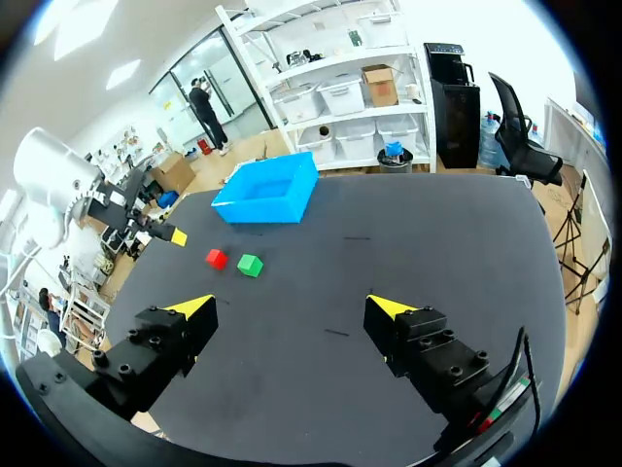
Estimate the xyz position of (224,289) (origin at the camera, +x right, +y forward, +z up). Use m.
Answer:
(-0.146, 0.372, -0.122)

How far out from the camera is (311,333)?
26.0 cm

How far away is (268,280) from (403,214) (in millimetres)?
267

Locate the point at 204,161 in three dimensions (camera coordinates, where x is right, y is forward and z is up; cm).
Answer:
(-187.6, 360.6, 130.9)

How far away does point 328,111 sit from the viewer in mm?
1309

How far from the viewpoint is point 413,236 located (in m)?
0.30

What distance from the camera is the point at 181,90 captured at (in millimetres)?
3146

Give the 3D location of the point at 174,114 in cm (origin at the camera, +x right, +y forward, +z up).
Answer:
(-298.4, 368.3, 269.5)

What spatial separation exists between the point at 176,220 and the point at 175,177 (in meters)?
2.87

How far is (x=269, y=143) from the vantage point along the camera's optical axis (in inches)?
108.80

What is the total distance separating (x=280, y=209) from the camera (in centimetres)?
40.2

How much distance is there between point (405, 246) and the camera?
0.958 feet

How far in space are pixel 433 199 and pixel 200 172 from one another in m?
3.56

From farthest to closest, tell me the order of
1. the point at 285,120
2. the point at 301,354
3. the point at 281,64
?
the point at 285,120, the point at 281,64, the point at 301,354

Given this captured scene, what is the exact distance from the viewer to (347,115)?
1.20m

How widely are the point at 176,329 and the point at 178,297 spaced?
0.43 metres

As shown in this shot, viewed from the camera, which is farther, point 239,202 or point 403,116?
point 403,116

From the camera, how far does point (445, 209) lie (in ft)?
0.98

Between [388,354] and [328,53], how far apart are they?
185.0cm

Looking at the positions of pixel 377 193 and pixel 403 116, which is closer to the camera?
pixel 377 193

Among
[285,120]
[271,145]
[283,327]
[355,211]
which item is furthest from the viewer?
[271,145]

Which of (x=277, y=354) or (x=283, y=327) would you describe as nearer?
(x=277, y=354)

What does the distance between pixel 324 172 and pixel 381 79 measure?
95.0cm
